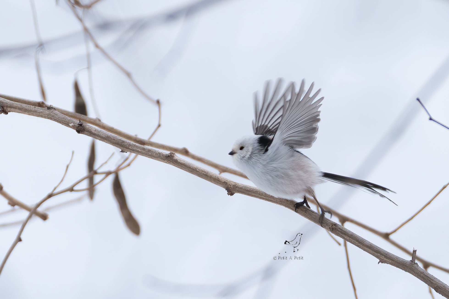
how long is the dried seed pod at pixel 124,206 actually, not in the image About 5.5 cm
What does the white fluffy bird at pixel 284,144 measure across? About 6.3 cm
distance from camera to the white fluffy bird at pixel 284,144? About 33.3 cm
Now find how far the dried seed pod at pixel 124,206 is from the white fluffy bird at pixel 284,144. About 14.9 cm
